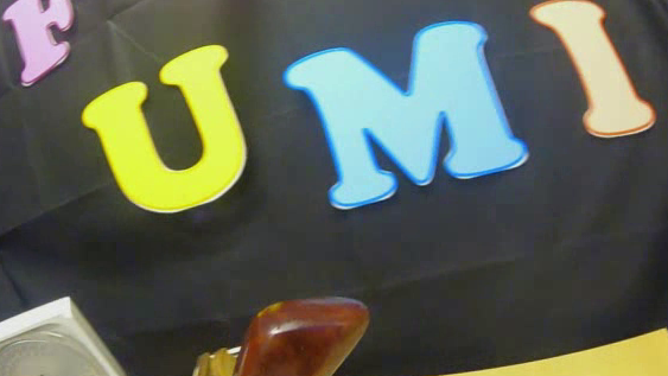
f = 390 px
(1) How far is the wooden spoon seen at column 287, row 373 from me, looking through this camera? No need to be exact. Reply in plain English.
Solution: From the viewpoint of this photo, the wooden spoon seen at column 287, row 373 is 0.08 m away.
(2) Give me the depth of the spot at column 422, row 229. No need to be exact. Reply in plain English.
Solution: The spot at column 422, row 229 has a depth from the camera of 0.59 m.
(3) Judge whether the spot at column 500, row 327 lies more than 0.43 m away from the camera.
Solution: Yes.
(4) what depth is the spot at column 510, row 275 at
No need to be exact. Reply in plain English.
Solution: The camera is separated from the spot at column 510, row 275 by 0.58 m.
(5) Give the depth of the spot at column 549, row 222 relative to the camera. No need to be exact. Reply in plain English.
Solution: The estimated depth of the spot at column 549, row 222 from the camera is 0.55 m.
